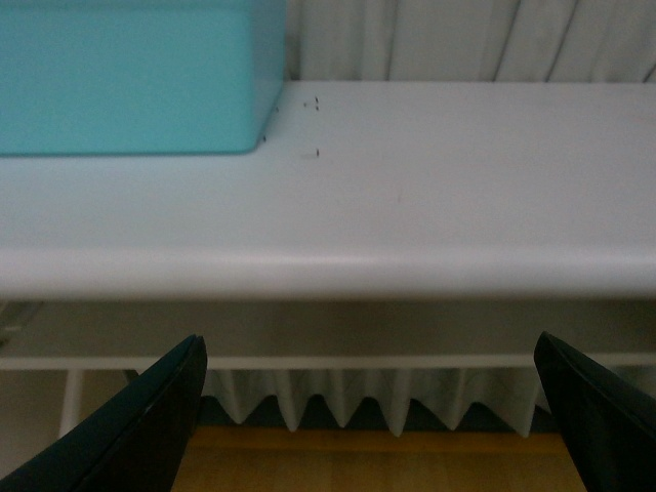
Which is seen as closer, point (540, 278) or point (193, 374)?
point (193, 374)

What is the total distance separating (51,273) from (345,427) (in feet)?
2.553

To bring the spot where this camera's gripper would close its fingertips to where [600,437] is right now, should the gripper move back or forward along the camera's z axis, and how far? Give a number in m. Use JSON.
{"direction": "back", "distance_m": 0.023}

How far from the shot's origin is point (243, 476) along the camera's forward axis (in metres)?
0.823

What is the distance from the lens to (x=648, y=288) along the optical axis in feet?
0.771

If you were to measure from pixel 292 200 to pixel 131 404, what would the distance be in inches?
8.64

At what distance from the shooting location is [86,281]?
0.220 m

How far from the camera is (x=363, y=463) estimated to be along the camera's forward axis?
0.840m

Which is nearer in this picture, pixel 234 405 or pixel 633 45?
pixel 633 45

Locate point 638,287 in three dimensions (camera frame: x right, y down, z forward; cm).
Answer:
(18.0, 2.1, 23.5)

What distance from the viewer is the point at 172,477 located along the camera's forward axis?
0.276 feet

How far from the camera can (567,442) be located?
0.287 feet

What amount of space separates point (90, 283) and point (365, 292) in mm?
150

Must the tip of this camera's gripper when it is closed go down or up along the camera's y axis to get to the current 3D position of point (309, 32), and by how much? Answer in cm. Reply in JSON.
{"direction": "up", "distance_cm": 30.4}

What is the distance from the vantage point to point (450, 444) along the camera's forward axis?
860mm

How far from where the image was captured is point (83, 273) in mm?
220

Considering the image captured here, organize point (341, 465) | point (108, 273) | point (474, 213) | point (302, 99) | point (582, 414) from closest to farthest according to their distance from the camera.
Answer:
1. point (582, 414)
2. point (108, 273)
3. point (474, 213)
4. point (302, 99)
5. point (341, 465)

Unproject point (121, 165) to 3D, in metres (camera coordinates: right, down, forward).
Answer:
(-0.163, -0.068, 0.322)

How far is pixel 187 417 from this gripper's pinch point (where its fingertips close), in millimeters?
44

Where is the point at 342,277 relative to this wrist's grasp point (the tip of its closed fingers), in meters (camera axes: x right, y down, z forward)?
(-0.001, -0.007, 0.125)

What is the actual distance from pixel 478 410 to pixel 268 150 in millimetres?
791

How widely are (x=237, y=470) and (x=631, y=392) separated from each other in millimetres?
896

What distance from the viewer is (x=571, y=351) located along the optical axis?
0.088 m

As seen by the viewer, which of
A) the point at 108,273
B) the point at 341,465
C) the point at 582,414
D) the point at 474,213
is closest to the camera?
the point at 582,414

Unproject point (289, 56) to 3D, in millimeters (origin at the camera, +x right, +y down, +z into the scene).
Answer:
(-52, -268, 559)

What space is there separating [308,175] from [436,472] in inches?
29.93

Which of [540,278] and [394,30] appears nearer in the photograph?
[540,278]
